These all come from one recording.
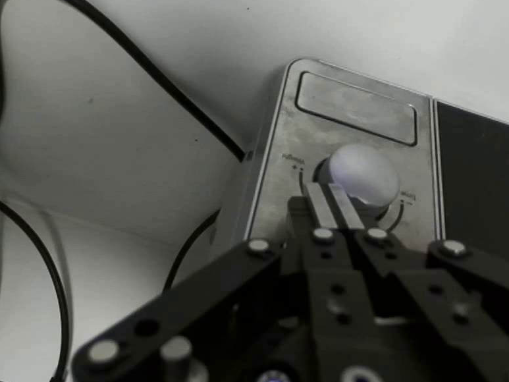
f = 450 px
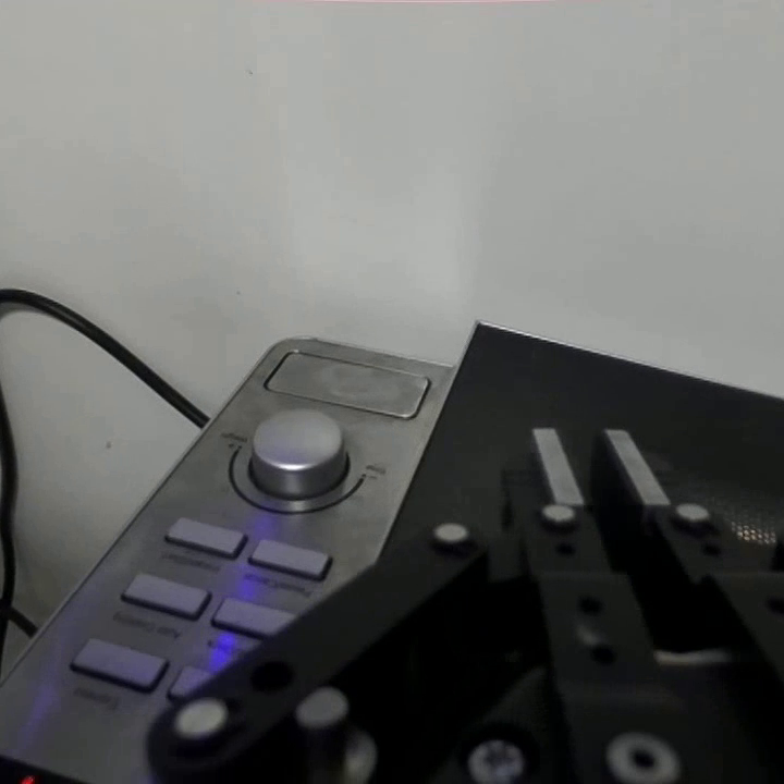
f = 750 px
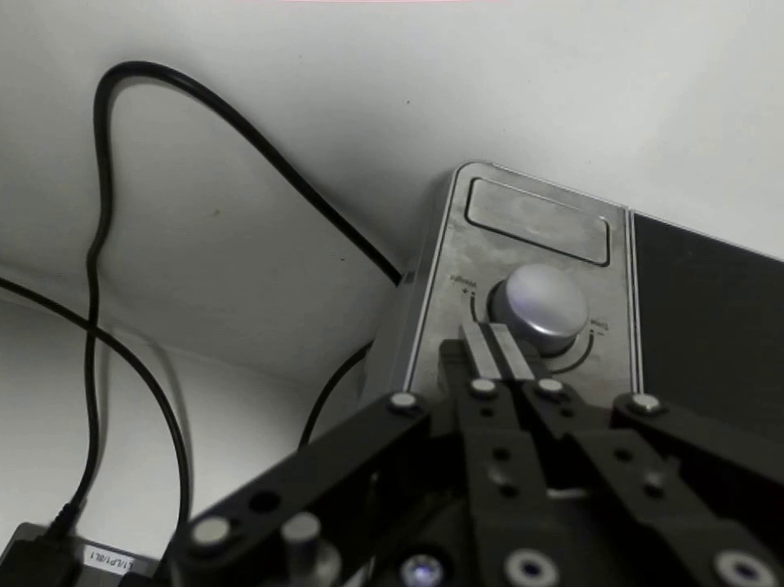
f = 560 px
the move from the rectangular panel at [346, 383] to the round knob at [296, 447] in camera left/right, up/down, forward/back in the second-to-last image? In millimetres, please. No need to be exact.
left 11 mm, then down 21 mm, then back 47 mm
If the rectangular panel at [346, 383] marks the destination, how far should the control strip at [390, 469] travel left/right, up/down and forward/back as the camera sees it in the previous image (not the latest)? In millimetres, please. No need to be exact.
left 19 mm, then up 30 mm, then forward 36 mm
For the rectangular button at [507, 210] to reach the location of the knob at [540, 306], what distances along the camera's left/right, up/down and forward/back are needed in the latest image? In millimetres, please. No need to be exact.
right 2 mm, then down 38 mm, then back 38 mm
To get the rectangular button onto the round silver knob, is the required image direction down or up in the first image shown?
down
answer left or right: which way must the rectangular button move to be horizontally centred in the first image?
left
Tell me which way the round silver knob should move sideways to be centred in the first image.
left
